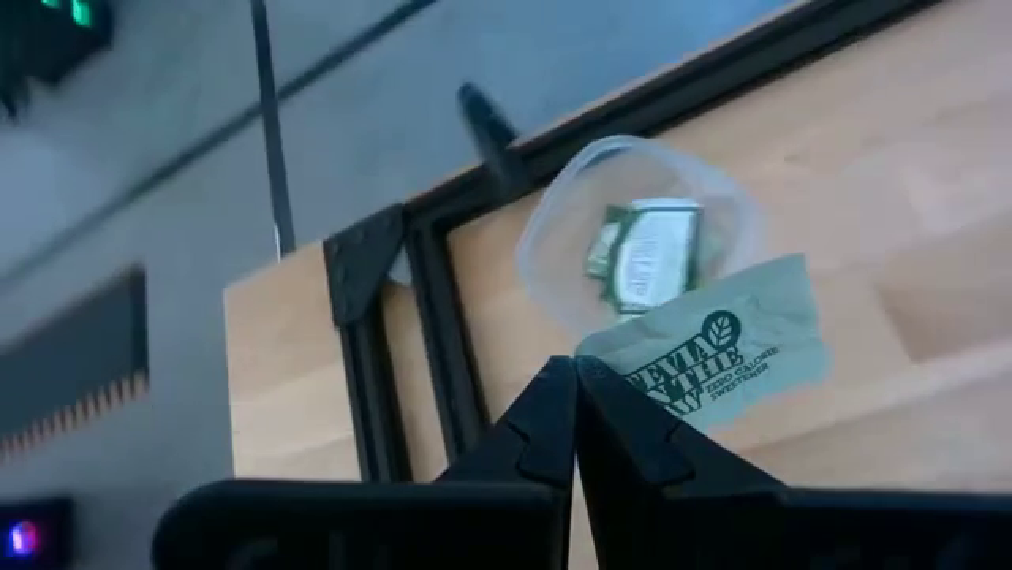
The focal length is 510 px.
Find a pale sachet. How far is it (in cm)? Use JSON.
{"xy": [725, 347], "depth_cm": 11.3}
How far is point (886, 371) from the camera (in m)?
0.210
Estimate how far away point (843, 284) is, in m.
0.224
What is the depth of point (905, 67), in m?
0.233
